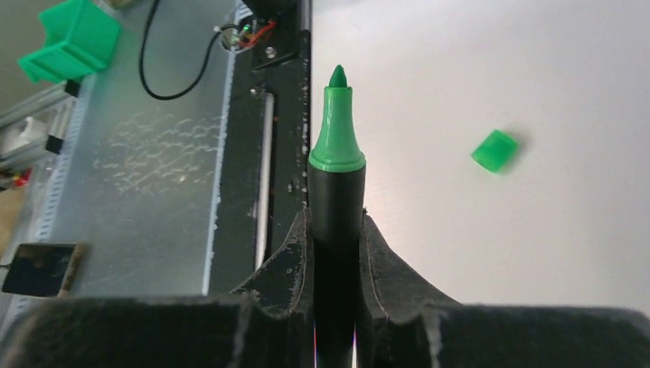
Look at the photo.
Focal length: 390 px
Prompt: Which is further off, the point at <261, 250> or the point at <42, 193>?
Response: point at <42, 193>

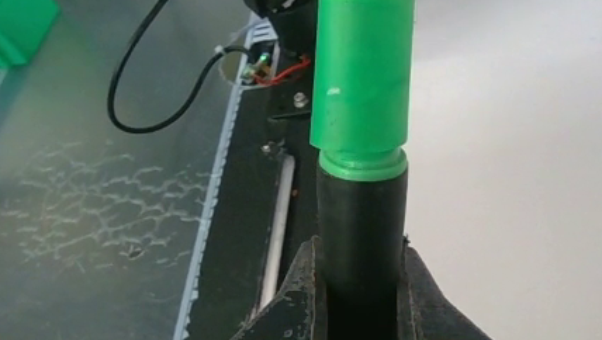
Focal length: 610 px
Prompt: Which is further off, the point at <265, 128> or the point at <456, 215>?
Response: point at <265, 128>

